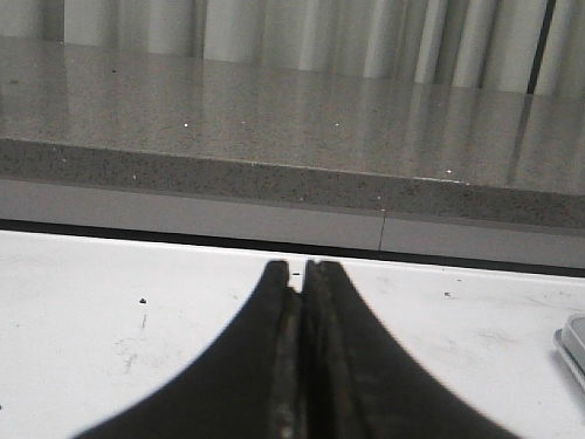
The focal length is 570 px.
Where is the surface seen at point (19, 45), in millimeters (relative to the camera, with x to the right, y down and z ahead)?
(-479, -306, 1007)

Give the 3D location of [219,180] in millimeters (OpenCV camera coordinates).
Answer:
(-73, -39, 577)

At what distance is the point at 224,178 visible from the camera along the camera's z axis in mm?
575

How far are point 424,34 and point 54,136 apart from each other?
0.683 metres

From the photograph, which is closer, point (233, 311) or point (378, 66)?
point (233, 311)

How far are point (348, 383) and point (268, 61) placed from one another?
103.0 cm

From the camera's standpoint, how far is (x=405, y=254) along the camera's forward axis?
626mm

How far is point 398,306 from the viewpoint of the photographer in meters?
0.533

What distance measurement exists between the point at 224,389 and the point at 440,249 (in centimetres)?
57.2

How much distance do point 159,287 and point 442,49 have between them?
0.761m

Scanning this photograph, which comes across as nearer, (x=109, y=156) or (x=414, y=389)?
(x=414, y=389)

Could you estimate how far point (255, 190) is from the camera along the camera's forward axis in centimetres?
58.1

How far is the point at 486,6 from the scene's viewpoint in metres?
0.988

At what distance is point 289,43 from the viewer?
3.329 ft

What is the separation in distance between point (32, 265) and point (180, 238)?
0.140 metres

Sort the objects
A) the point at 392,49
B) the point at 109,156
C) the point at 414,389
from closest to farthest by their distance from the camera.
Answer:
1. the point at 414,389
2. the point at 109,156
3. the point at 392,49

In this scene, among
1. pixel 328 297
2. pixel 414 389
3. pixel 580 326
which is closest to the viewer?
pixel 414 389

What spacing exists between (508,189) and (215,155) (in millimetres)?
298

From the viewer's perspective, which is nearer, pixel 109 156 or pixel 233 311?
pixel 233 311

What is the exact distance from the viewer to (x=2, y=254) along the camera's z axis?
550 millimetres

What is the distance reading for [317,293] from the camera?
0.107 meters

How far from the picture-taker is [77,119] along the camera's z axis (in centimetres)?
63.4

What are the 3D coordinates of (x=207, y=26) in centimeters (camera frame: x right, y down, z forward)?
(-15.3, -34.7, 101.4)
